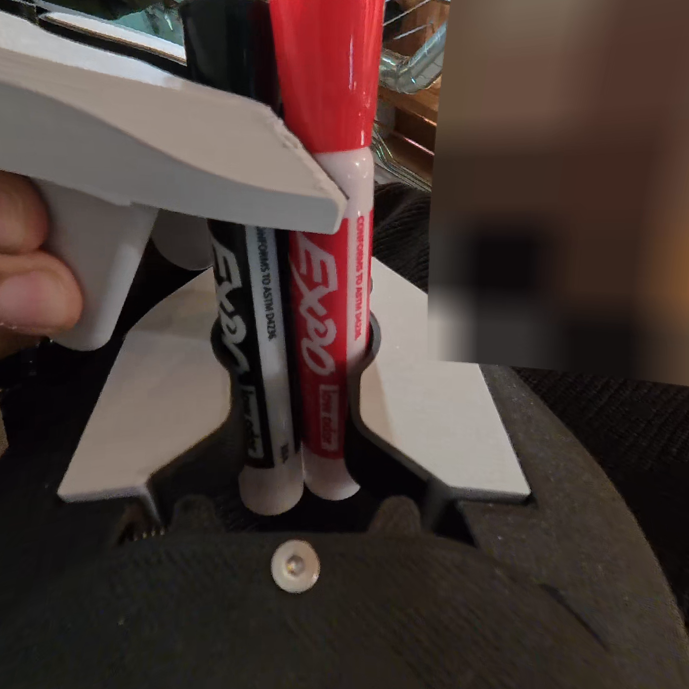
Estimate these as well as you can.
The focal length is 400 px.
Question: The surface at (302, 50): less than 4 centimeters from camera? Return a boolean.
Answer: False

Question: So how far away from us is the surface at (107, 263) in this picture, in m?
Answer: About 0.066 meters.

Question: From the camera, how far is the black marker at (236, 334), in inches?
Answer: About 3.3 inches.

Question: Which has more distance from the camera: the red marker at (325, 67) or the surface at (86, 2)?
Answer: The surface at (86, 2).

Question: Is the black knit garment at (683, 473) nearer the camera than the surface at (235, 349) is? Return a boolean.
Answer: False

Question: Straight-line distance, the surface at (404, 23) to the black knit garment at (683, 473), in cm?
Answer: About 359.4 centimeters.

